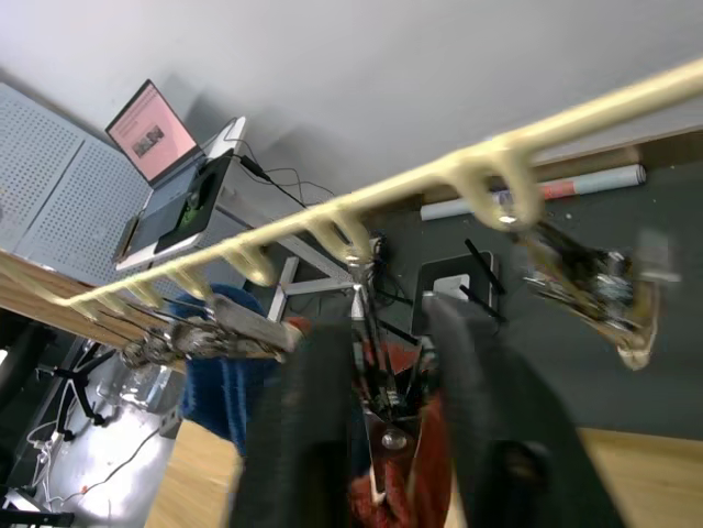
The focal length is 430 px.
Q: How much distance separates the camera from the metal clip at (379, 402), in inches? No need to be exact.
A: 4
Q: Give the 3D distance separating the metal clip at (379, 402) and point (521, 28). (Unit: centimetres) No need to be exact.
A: 88
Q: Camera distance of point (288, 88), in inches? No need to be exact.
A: 43
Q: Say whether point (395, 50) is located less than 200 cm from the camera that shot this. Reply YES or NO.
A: YES
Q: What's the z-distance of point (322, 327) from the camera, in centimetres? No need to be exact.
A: 8
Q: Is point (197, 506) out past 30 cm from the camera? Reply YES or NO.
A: YES
